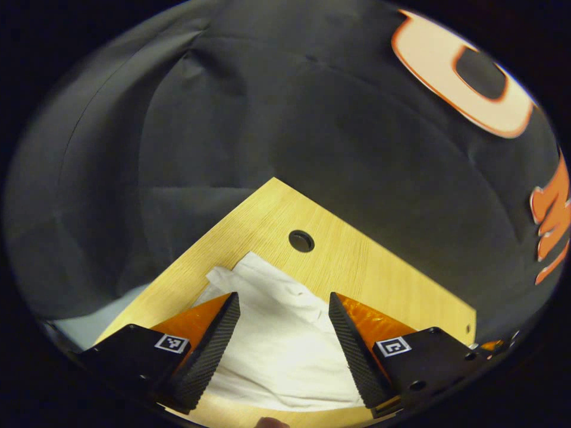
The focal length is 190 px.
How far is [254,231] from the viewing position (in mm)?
356

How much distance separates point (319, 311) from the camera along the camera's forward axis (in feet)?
0.884

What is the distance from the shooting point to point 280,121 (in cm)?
35.0

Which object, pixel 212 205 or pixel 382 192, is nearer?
pixel 382 192

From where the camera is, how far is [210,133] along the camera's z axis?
348 mm

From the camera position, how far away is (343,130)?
31.4 cm

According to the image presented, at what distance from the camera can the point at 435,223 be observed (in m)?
0.346

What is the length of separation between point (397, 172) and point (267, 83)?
318 mm

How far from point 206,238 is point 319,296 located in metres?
0.227

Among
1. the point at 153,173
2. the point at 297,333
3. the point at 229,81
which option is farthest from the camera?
the point at 153,173

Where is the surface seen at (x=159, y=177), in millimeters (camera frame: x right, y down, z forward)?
(-287, -97, 360)

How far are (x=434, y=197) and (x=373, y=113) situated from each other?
228mm

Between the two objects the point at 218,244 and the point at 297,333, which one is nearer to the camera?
the point at 297,333

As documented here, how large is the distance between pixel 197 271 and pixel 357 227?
1.332 ft

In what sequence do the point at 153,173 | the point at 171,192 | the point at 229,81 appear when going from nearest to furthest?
the point at 229,81 → the point at 153,173 → the point at 171,192

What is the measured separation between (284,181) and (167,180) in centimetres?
29.3

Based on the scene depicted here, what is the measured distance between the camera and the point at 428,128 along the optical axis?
225 millimetres

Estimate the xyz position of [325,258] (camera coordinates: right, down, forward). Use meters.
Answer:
(0.083, 0.103, 0.375)

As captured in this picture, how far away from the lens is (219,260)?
0.283 meters

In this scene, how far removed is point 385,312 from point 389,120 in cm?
43.2

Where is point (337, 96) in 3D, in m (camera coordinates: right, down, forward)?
(0.090, -0.234, 0.265)

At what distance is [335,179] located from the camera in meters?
0.411

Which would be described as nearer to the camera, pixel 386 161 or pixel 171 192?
pixel 386 161
